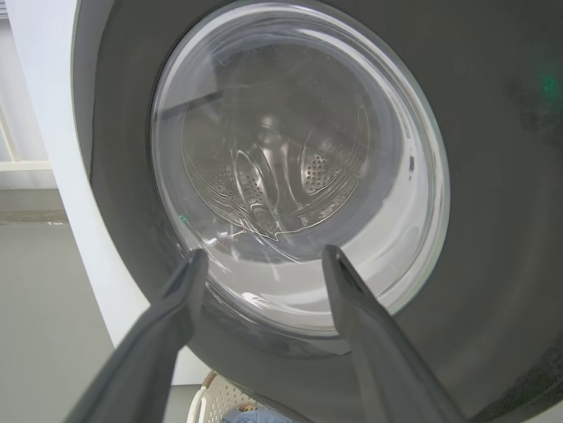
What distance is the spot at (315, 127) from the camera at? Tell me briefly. Maybe 15.4 inches.
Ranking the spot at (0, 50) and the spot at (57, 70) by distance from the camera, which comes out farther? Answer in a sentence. It would be the spot at (0, 50).
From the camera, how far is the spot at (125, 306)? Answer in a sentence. I'd say 17.4 inches.
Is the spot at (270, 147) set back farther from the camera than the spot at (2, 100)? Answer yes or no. no
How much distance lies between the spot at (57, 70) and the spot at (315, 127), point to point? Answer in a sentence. They're about 12.2 inches apart.
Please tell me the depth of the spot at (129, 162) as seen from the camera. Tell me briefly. Somewhere near 13.0 inches.
